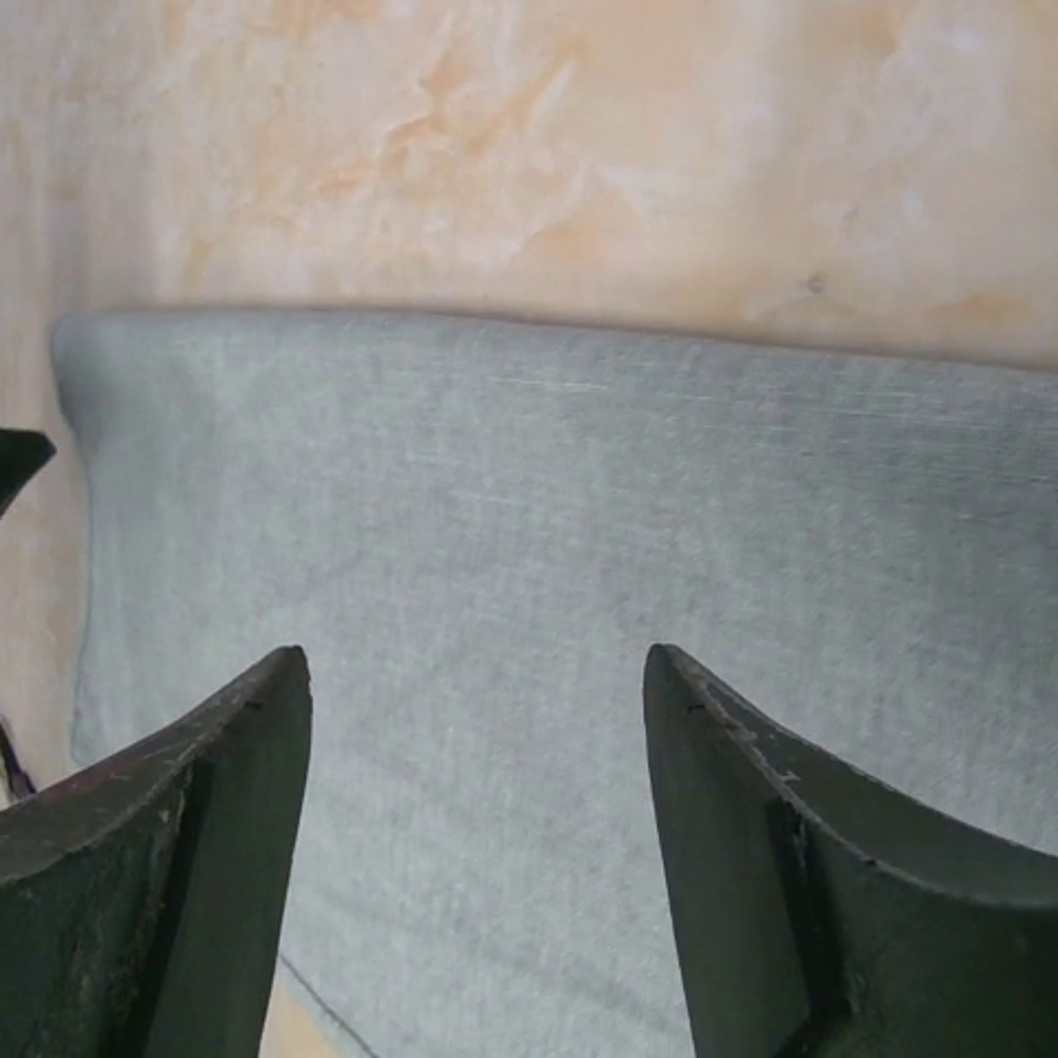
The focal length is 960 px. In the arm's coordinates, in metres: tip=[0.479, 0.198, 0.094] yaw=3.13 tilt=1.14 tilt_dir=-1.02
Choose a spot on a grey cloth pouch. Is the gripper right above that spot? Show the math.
Grey cloth pouch: pixel (1019, 571)
Spot straight below the gripper: (750, 638)
Offset right in the picture: about 0.053 m
Offset up in the picture: about 0.015 m
Picture right, in the arm's axes = (cos(yaw), sin(yaw)) = (cos(3.13), sin(3.13)) = (-1.000, 0.012)
Picture up, in the arm's axes = (-sin(yaw), cos(yaw)) = (-0.012, -1.000)
Move = offset right * picture right + offset up * picture up = 0.053 * (-1.000, 0.012) + 0.015 * (-0.012, -1.000) = (-0.053, -0.014) m
Goal = tip + move = (0.479, 0.198) + (-0.053, -0.014) = (0.426, 0.184) m
Length of the move = sqrt((-0.053)^2 + (-0.014)^2) = 0.055 m
Lined up (within 0.02 m)? 0.055 >= 0.02, so no
